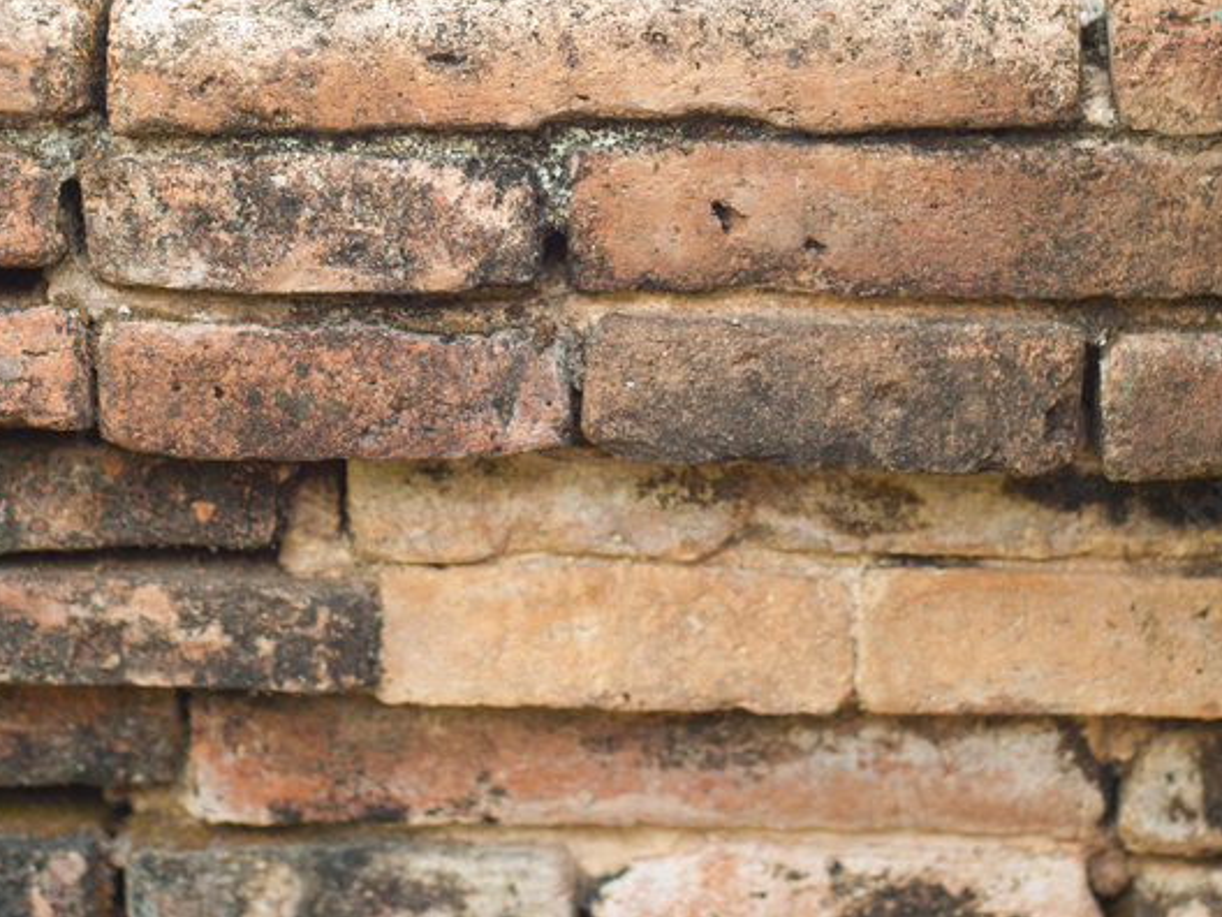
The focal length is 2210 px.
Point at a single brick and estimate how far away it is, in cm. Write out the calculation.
Location: (589, 52)
Edges: (116, 52), (1075, 45)
Size in pixels = √((1075 - 116)² + (52 - 45)²) = 959 px
Physical size ≈ 29.8 cm
Distance = focal length × physical size / size in pixels = 2210 × 29.8 / 959 = 68.7 cm
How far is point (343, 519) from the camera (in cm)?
73.4
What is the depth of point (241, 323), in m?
0.701
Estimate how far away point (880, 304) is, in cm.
69.7
